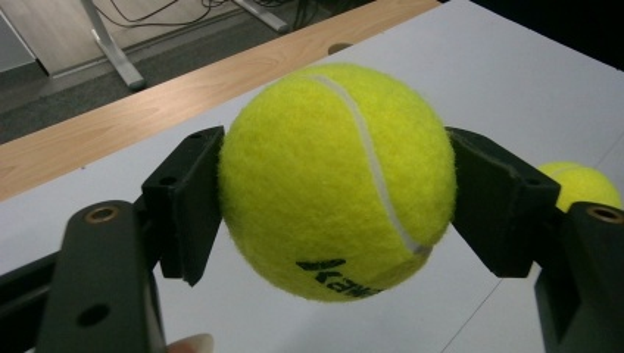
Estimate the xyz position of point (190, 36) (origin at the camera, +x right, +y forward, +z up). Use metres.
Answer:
(-0.639, 1.671, 0.741)

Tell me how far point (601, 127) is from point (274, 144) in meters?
0.448

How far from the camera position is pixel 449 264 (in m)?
0.249

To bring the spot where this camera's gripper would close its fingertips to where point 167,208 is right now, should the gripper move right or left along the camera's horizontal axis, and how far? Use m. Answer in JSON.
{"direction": "left", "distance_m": 0.037}

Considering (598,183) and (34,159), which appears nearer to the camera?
(598,183)

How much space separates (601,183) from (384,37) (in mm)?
318

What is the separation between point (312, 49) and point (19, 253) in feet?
1.301

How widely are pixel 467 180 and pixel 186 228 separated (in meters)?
0.075

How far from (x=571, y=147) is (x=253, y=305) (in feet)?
1.168

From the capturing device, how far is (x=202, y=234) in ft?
0.264

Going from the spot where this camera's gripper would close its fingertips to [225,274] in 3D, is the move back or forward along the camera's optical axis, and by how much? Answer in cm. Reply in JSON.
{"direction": "forward", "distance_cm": 12.8}

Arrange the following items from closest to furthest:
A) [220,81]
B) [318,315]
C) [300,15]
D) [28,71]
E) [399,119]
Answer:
1. [399,119]
2. [318,315]
3. [220,81]
4. [28,71]
5. [300,15]

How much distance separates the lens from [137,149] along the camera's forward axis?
0.306 m

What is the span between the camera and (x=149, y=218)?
73 mm

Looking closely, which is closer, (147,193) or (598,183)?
(147,193)

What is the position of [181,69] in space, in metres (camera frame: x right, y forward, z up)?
(-0.610, 1.489, 0.501)

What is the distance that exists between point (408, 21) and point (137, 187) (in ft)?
1.431

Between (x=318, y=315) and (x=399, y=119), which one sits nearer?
(x=399, y=119)

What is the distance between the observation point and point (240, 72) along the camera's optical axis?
42.1 centimetres

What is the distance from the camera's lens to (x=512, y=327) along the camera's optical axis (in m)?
0.223

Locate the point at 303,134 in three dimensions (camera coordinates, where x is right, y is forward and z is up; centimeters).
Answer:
(-0.2, 6.0, 0.8)

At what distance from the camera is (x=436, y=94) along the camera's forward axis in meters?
0.375

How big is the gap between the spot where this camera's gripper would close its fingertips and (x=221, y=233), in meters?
0.174

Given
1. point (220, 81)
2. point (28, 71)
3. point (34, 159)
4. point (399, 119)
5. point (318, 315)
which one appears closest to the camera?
point (399, 119)

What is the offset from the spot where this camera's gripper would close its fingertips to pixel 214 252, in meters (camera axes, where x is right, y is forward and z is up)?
(-0.080, 0.139, -0.063)

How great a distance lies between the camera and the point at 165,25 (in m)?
1.725

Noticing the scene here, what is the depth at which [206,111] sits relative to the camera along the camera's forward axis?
342 mm
